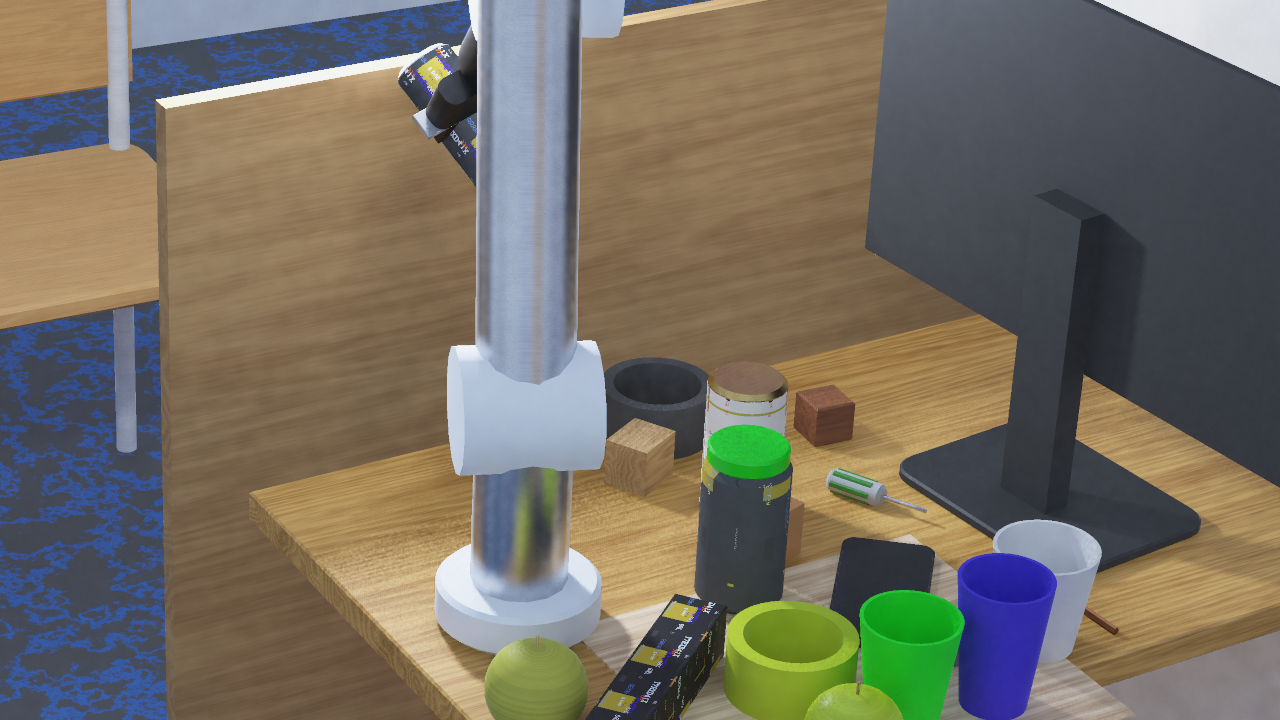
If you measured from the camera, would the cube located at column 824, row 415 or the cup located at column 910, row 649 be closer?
the cup
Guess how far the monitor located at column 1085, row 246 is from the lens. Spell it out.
two hundred sixty-four centimetres
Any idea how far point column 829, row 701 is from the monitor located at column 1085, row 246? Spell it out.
forty-eight centimetres
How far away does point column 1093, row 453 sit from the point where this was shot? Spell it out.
two hundred eighty-five centimetres
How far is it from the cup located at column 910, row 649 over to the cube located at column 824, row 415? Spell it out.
forty-seven centimetres
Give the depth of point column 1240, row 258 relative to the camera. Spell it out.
two hundred fifty-three centimetres
